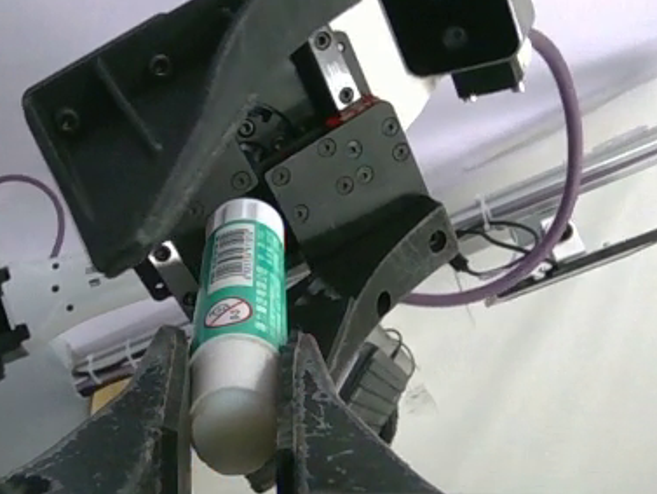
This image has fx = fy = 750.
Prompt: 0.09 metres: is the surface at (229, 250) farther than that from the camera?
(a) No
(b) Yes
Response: (b)

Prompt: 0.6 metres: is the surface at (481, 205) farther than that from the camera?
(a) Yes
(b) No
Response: (a)

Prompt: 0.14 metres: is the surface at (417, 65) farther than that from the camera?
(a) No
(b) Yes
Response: (b)

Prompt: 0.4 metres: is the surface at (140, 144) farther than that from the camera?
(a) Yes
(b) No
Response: (b)

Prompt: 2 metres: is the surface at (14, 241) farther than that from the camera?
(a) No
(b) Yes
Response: (a)

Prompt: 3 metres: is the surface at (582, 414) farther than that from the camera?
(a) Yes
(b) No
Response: (b)

